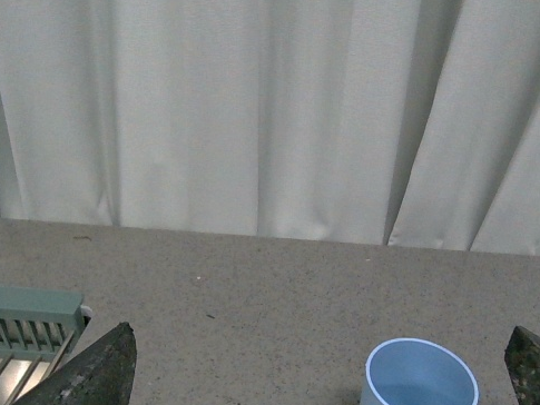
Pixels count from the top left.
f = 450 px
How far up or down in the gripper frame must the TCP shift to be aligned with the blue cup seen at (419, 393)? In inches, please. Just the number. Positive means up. -8.2
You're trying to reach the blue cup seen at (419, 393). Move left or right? right
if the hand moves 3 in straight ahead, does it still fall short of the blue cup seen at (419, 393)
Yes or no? Yes
